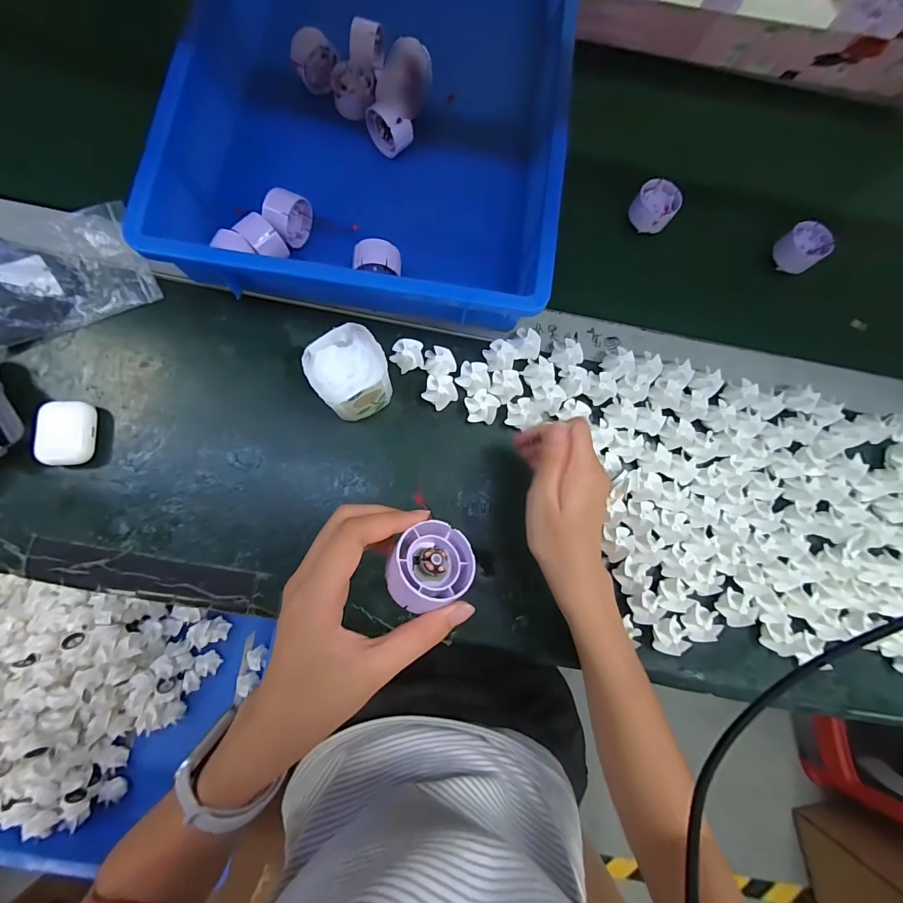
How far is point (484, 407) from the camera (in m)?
0.382
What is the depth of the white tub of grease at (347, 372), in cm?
36.4
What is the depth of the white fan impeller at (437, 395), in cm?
39.1
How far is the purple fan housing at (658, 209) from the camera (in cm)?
43.7
